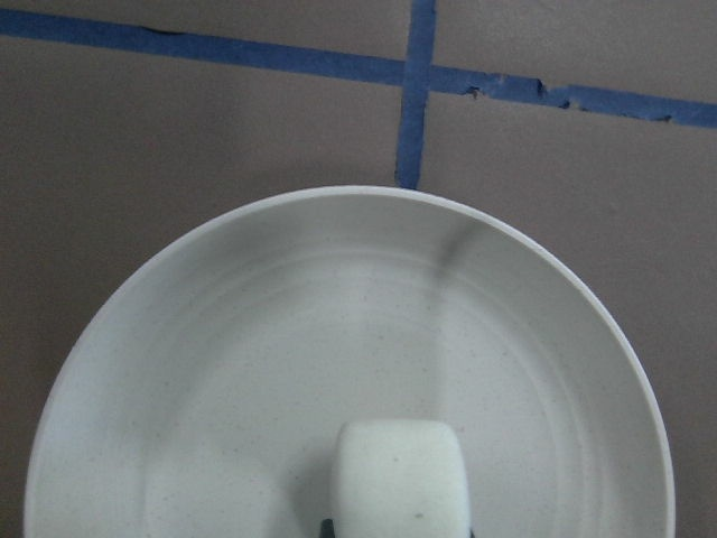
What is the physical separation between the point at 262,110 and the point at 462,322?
107mm

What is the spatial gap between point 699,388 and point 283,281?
0.527ft

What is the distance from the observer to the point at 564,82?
20.0 centimetres

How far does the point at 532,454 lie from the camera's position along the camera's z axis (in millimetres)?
186

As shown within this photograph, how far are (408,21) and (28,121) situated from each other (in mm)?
145

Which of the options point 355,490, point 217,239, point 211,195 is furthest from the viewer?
point 211,195

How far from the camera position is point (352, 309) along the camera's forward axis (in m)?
0.187

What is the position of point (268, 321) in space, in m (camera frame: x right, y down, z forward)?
(-0.032, 0.017, 0.184)

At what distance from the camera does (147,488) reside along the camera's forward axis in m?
0.178

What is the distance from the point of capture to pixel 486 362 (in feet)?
0.615

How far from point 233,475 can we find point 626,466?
134mm

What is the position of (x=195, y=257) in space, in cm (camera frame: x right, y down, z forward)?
(-5.2, -0.5, 16.7)

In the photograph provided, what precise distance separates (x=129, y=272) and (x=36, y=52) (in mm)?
89

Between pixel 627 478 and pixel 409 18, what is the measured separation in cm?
18.3

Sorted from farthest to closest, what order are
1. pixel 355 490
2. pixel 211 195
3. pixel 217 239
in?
pixel 211 195, pixel 217 239, pixel 355 490

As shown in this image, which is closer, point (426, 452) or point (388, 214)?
point (426, 452)

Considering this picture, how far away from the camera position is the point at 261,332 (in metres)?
0.184

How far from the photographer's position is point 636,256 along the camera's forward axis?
0.198m

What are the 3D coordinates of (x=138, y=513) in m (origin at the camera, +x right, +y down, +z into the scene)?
(-0.075, 0.082, 0.176)

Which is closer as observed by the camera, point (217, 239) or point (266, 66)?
point (217, 239)

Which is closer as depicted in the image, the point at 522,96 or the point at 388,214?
the point at 388,214

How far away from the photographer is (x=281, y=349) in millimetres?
185

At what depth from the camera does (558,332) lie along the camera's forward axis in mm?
180
